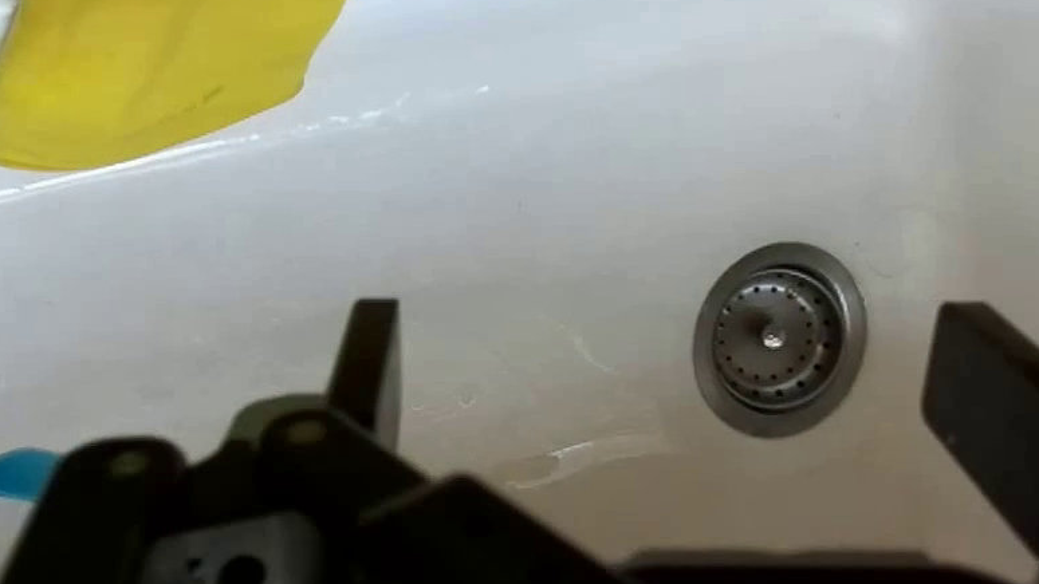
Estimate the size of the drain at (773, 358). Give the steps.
Actual span: about 11.2 cm
Opposite edges: (752, 433), (806, 244)
Span in the image = sqrt((806 - 752)^2 + (433 - 244)^2) = 197 px
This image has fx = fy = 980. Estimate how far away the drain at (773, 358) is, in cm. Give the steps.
Depth = focal length * actual span / span in the image = 980 * 11.2 / 197 = 55.7 cm
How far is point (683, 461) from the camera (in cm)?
54.6
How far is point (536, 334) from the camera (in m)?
0.510
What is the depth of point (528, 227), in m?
0.499
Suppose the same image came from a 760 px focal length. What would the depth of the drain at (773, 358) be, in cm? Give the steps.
Depth = focal length * actual span / span in the image = 760 * 11.2 / 197 = 43.2 cm
